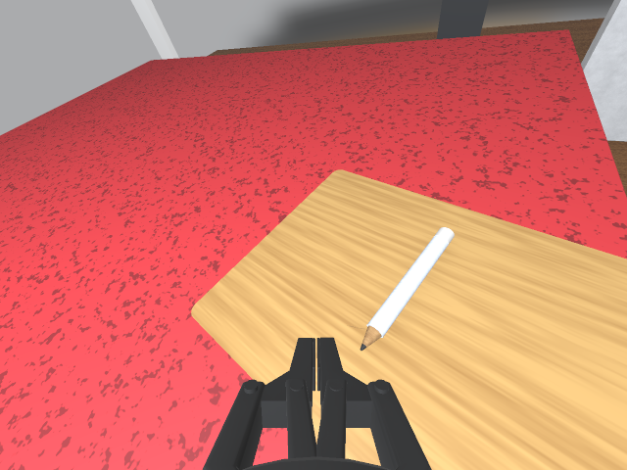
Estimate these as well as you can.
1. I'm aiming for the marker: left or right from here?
Right.
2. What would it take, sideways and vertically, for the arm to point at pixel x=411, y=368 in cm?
7.2 centimetres to the right, 6.4 centimetres down.
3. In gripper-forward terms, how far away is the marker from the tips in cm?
About 10.2 centimetres.
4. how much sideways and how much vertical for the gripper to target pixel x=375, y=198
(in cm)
7.3 centimetres to the right, 5.2 centimetres up.
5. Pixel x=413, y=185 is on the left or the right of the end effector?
Right.
